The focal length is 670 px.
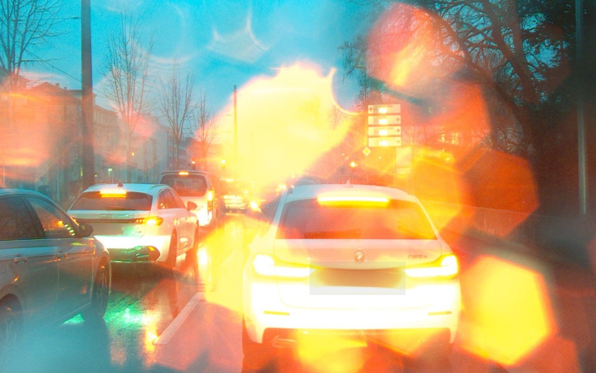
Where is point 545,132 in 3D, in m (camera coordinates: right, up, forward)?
(5.78, 1.19, 15.38)

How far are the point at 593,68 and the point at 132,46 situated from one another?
16241 mm

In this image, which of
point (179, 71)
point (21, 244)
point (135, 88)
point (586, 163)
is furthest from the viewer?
point (179, 71)

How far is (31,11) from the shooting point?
14252 millimetres

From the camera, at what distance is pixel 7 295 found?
4.79 metres

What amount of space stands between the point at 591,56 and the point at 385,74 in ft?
57.9

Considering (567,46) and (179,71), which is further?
(179,71)

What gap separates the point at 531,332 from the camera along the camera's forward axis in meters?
4.71

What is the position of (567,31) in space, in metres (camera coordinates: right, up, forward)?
(5.97, 3.26, 14.60)

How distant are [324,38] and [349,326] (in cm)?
3172

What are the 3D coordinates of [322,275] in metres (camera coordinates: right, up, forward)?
(0.18, -0.63, 4.97)

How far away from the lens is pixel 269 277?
4988mm

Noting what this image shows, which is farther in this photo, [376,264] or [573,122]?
[573,122]

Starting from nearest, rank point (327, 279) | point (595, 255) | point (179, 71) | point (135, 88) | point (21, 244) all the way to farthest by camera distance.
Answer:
point (327, 279) → point (21, 244) → point (595, 255) → point (135, 88) → point (179, 71)

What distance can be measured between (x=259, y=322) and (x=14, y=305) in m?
1.78

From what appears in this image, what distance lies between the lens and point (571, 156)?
1502cm

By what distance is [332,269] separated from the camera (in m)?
4.98

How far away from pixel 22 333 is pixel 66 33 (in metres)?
10.6

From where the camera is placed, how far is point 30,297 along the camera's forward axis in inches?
206

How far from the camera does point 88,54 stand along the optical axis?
18953 millimetres

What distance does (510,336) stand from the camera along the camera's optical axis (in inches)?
191

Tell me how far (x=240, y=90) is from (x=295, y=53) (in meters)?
25.7

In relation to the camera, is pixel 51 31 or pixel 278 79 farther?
pixel 278 79
